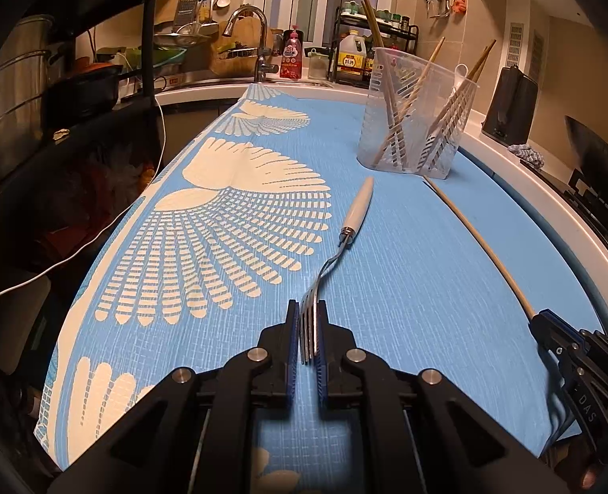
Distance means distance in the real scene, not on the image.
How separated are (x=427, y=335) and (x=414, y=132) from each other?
9.95 inches

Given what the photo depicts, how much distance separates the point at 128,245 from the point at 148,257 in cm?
2.4

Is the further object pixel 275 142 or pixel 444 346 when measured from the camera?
pixel 275 142

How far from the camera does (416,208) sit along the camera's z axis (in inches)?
8.99

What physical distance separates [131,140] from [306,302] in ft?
2.677

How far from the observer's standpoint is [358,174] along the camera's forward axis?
10.68 inches

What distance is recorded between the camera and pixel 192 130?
0.652 metres

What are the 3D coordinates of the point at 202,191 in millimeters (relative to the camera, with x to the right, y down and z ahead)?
(-91, -49, 203)

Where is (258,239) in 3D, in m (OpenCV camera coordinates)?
(-0.032, -0.005, 0.171)

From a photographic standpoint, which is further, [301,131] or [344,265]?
[301,131]

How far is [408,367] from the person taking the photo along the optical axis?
10.8 centimetres

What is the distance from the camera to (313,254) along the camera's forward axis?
0.168 metres

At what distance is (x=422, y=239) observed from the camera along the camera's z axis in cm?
19.0

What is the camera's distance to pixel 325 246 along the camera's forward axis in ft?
0.572

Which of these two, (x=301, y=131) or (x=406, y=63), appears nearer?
(x=406, y=63)

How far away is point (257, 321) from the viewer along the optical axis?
0.123m

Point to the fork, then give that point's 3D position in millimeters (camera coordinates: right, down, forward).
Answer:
[344,234], at (30, -10, 181)

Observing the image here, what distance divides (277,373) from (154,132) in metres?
0.798

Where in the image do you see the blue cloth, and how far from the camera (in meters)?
(408, 285), 0.151 meters
